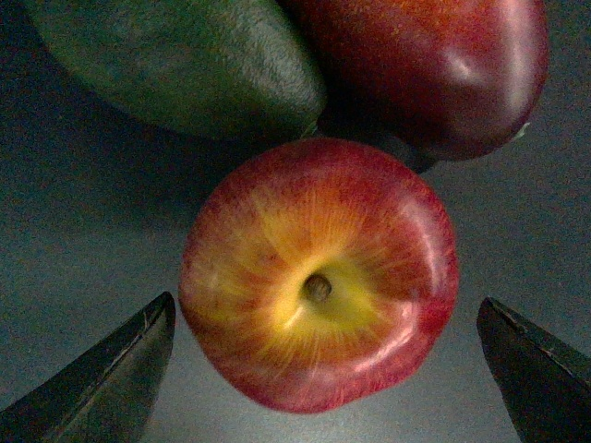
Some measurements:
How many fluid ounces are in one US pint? There are 16 US fluid ounces in one US pint.
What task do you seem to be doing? I seem to be lining up my gripper to pick up the red and yellow fruit.
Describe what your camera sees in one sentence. A round red and yellow fruit that looks like an apple or peach sits on a dark surface between two dark gripper fingers, with a dark green object and a dark red object behind it.
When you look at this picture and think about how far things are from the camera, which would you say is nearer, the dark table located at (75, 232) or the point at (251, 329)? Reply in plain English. I'd say the point at (251, 329).
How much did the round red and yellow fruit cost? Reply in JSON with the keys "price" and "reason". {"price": null, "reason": "The photo doesn't show what it cost, so I can't tell."}
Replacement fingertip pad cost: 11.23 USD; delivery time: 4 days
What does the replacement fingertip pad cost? 11.23 USD
